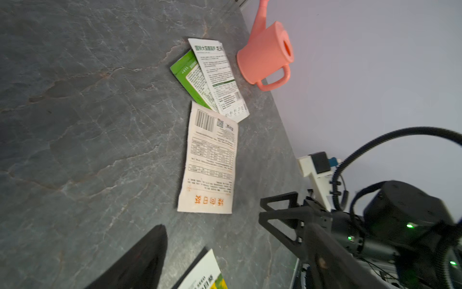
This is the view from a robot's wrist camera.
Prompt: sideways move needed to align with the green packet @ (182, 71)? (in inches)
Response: Maybe 3.4 in left.

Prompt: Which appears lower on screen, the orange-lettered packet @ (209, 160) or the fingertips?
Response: The fingertips are lower in the image.

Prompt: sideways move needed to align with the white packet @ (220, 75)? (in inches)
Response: Maybe 1.1 in left.

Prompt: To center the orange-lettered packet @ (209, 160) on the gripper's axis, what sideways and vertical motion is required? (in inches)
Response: Move 1.6 in left and 2.7 in down.

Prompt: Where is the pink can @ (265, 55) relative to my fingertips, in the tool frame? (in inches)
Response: The gripper should go 3.1 in right, 3.4 in up and 14.7 in forward.

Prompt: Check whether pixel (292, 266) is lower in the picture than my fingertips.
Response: Yes.

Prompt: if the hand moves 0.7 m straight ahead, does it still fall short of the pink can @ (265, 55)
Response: No

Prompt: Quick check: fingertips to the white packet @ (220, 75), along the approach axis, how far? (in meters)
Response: That'd be 0.312 m.

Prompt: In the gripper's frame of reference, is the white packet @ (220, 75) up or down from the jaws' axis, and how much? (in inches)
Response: You'd move 2.0 in up.

